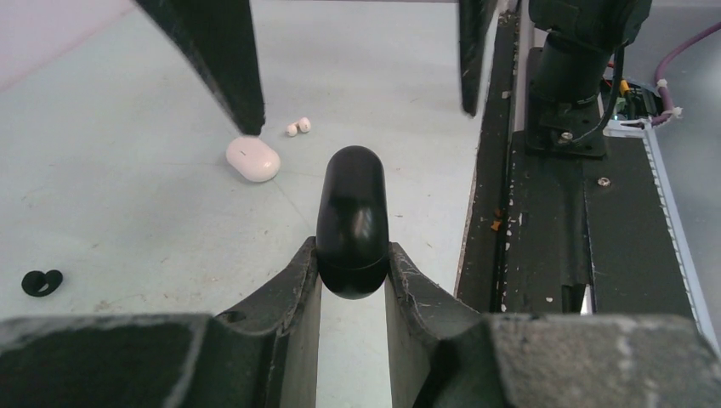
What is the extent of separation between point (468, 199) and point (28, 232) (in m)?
0.425

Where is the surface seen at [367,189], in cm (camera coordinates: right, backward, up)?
(0.2, -13.0, 0.6)

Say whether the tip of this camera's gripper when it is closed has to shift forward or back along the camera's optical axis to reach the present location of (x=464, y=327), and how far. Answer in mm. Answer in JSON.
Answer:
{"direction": "back", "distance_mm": 81}

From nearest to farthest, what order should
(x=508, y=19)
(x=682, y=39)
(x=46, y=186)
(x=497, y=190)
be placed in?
1. (x=497, y=190)
2. (x=46, y=186)
3. (x=682, y=39)
4. (x=508, y=19)

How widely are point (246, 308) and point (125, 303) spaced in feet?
0.897

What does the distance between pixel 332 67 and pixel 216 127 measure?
17.9 cm

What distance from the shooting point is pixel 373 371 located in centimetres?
24.0

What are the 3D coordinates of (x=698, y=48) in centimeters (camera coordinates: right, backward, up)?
(40.8, -44.2, 19.0)

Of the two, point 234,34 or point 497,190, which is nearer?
point 234,34

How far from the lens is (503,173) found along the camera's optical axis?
36.8 centimetres

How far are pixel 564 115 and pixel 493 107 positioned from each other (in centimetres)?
8.7

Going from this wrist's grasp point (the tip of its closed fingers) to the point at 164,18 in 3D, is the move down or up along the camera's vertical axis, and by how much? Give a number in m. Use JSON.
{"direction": "up", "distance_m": 0.075}

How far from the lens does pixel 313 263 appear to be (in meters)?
0.116

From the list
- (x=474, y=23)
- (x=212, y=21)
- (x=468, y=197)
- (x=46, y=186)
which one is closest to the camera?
(x=474, y=23)

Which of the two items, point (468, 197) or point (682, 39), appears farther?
point (682, 39)

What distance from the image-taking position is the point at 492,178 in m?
0.363

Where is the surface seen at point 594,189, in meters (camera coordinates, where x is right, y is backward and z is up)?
(0.201, -0.315, 0.014)

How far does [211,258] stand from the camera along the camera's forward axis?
12.30 inches

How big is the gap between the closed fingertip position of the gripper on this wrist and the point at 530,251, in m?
0.191

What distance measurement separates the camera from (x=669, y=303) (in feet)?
0.805

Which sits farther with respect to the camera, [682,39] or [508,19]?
[508,19]

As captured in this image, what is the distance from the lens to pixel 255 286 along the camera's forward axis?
0.291 meters

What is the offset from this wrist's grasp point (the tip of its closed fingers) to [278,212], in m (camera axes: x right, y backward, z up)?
(-0.076, -0.191, 0.011)

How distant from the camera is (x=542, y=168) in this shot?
339mm

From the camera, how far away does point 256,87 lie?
15.1 centimetres

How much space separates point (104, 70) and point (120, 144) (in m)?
0.223

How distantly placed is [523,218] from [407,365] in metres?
0.267
